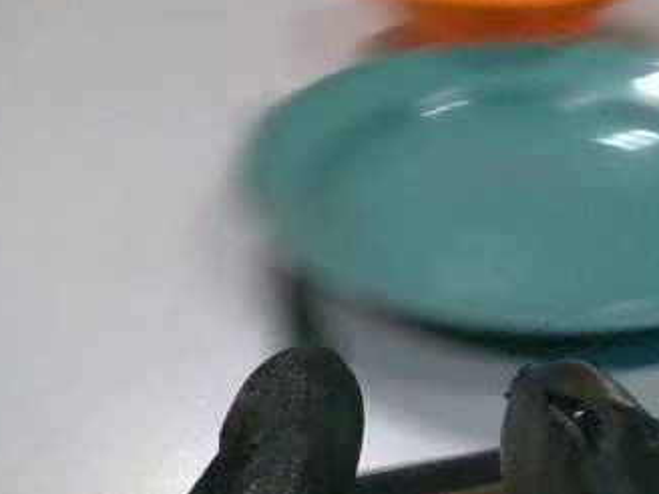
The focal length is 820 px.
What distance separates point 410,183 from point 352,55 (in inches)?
5.71

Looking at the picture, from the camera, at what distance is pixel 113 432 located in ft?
0.85

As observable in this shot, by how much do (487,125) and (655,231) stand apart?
0.329ft

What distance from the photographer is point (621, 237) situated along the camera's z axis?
12.25 inches

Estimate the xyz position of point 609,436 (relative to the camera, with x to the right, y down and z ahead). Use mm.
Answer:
(25, 17, 72)

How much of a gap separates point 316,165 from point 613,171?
12.6 cm

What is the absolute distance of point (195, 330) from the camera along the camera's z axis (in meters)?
0.29

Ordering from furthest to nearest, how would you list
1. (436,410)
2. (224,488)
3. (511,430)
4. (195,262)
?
(195,262) > (436,410) > (511,430) > (224,488)

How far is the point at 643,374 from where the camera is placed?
0.26 metres

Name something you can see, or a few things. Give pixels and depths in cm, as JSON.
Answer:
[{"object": "teal plate", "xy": [557, 191], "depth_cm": 34.1}]

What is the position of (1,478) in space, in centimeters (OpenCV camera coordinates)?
(-10.0, 7.1, 24.8)

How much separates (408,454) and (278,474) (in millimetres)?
175

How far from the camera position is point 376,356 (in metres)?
0.27

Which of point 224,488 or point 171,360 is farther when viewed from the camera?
point 171,360

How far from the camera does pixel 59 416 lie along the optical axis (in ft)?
0.87

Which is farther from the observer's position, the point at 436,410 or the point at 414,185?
the point at 414,185

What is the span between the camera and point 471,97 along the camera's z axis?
393 mm

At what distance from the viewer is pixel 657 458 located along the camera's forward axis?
0.223ft
